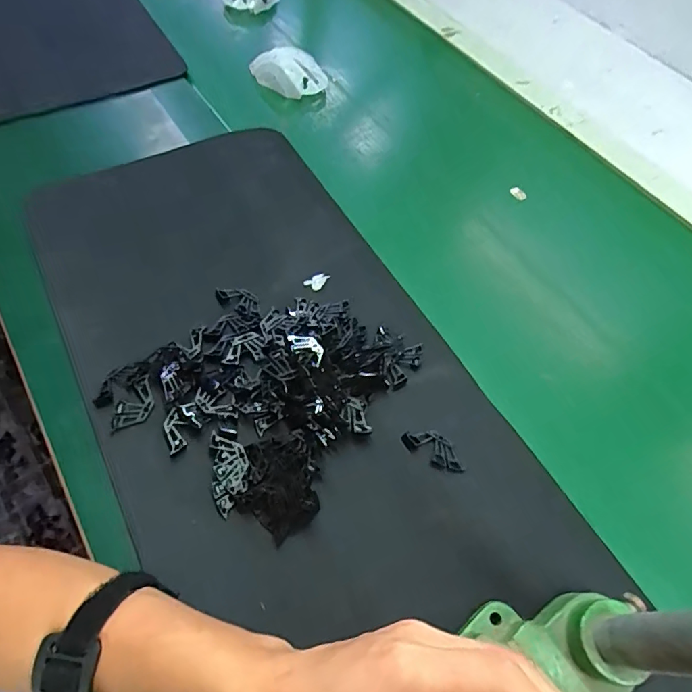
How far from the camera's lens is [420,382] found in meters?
0.42

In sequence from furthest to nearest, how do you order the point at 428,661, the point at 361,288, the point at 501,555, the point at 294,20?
1. the point at 294,20
2. the point at 361,288
3. the point at 501,555
4. the point at 428,661

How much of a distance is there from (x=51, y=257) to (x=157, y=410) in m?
0.22

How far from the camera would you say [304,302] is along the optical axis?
0.46m

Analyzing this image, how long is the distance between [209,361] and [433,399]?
196 mm

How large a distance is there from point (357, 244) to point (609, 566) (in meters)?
0.37

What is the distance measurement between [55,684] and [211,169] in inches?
19.36

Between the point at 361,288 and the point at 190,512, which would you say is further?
the point at 361,288

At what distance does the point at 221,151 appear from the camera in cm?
57.0

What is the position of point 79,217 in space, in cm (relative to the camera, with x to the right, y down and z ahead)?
(-29.1, -14.0, 52.8)

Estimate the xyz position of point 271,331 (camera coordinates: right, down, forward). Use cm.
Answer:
(-6.7, -1.3, 43.1)

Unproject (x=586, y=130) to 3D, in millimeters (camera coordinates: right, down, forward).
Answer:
(339, -304, 680)

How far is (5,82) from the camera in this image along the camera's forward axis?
852mm

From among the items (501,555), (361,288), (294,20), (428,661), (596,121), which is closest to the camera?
(428,661)

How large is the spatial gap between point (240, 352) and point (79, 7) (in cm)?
55.2

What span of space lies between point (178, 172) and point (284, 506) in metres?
0.40

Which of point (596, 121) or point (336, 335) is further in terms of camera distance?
point (596, 121)

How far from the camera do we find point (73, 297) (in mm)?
486

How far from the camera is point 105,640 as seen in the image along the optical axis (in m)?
0.26

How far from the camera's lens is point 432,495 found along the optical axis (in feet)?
1.24

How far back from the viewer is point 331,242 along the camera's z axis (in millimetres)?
527

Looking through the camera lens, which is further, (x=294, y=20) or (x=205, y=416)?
(x=294, y=20)

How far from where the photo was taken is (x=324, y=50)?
118.4 centimetres
